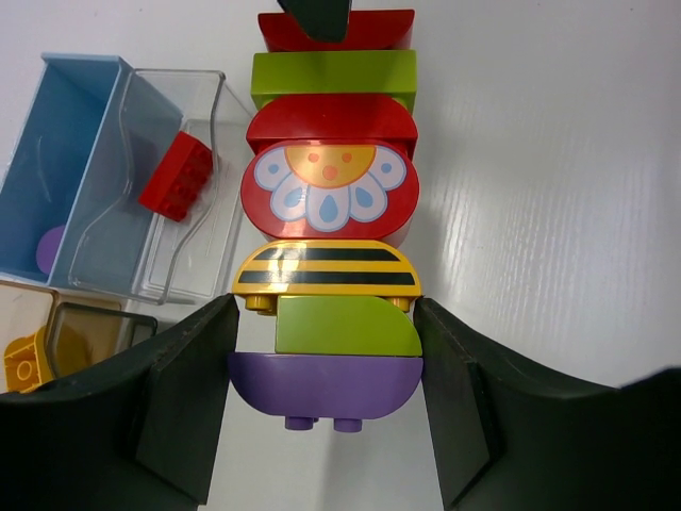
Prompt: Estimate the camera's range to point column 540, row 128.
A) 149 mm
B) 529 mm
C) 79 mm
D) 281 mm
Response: D)

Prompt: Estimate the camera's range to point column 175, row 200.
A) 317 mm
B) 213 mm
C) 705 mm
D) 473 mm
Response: A)

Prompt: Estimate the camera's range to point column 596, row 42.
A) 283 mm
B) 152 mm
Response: A)

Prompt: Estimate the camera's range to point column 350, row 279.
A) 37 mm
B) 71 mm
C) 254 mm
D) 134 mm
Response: D)

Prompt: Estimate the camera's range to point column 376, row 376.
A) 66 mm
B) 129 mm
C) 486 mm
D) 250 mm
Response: B)

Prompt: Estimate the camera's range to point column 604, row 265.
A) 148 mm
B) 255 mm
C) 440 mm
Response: B)

